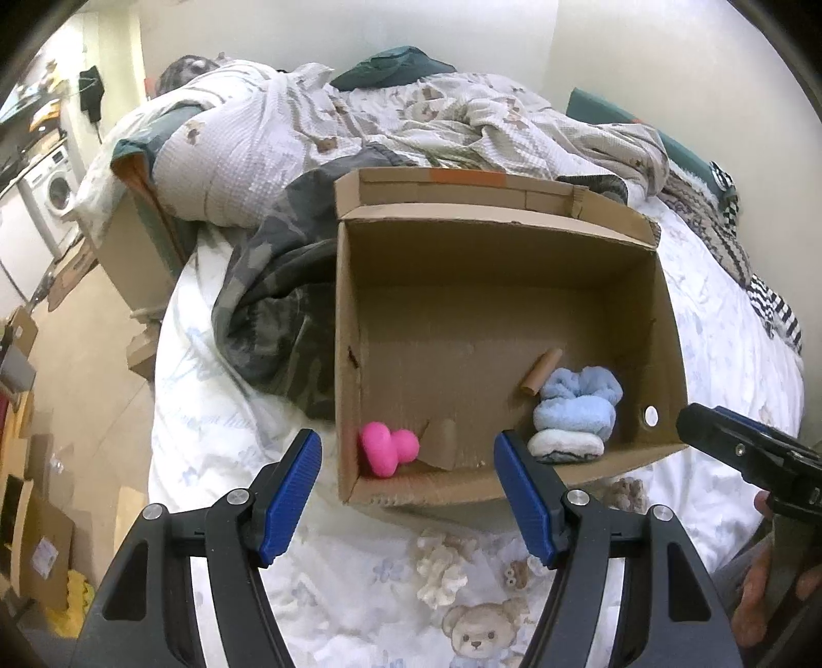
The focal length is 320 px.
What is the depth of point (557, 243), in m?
0.23
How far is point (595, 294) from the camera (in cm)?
31.2
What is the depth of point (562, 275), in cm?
28.2
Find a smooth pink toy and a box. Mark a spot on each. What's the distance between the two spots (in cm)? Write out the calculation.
Smooth pink toy: at (404, 439), depth ~ 24.1 cm
Box: at (455, 293), depth ~ 30.4 cm
Offset in the image plane ~ 13.5 cm
Depth offset = 30.4 - 24.1 = 6.3 cm
Distance = sqrt(offset in the image plane**2 + depth offset**2) = sqrt(13.5**2 + 6.3**2) = 14.9 cm
